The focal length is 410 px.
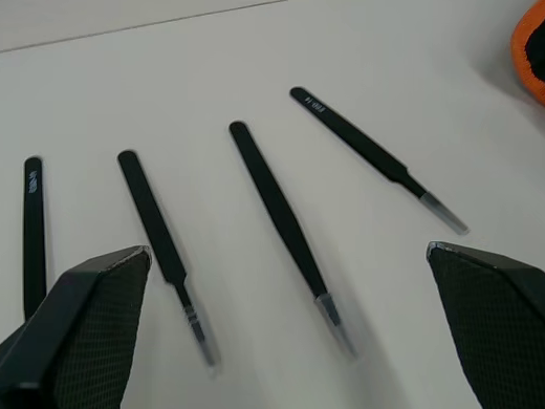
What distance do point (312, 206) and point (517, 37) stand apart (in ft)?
0.461

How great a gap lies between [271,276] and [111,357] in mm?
94

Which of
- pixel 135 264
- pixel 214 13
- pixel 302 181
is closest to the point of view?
pixel 135 264

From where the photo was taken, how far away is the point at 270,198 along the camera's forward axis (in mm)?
181

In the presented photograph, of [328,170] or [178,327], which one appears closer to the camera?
[178,327]

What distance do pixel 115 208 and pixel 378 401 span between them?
0.430 feet

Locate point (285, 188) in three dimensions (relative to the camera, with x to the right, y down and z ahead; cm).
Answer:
(0.6, -0.7, 18.9)

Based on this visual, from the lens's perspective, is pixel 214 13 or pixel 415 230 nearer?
pixel 415 230

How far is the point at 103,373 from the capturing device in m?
0.070

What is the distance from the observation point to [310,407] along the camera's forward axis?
0.442ft

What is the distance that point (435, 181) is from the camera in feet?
0.619

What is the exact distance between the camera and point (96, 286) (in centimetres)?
7.0

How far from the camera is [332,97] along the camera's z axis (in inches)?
8.76

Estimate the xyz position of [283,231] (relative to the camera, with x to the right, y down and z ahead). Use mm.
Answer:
(4, 11, 172)

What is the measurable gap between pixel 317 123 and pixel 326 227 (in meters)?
0.062

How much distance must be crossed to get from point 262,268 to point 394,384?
2.47 inches

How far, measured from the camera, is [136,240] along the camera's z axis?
172mm

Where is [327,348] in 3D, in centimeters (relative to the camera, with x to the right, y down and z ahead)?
(1.9, 5.1, 14.6)

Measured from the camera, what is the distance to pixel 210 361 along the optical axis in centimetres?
14.3

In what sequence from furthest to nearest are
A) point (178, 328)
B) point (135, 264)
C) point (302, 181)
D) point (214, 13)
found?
point (214, 13)
point (302, 181)
point (178, 328)
point (135, 264)

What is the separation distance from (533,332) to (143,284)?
0.261ft

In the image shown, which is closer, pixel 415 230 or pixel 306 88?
pixel 415 230

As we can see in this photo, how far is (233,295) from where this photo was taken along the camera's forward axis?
6.22 inches
